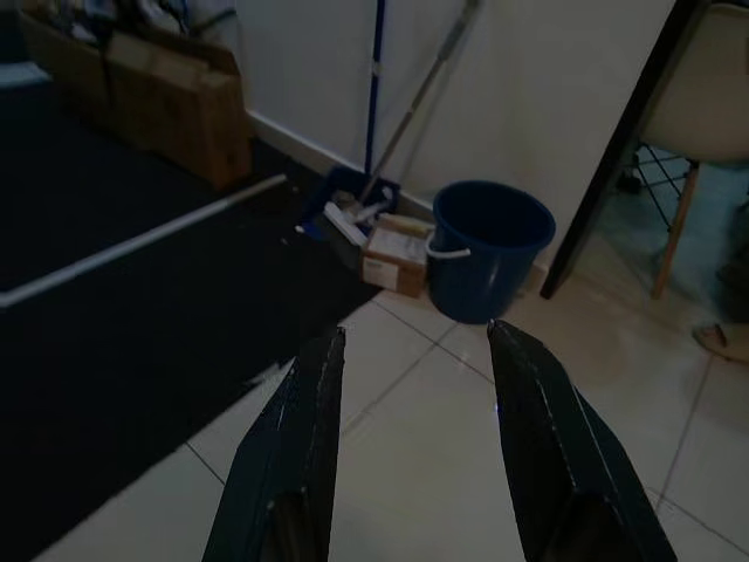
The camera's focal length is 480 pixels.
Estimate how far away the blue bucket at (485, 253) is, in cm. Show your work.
Physical size ≈ 23.4 cm
Endpoints: (436, 222), (525, 279)
Size in the image = √((525 − 436)² + (279 − 222)²) = 106 px
Depth = focal length × physical size ÷ size in the image = 480 × 23.4 ÷ 106 = 106.0 cm
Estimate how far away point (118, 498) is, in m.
0.79
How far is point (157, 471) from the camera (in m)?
0.83
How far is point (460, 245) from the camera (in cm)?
99.3
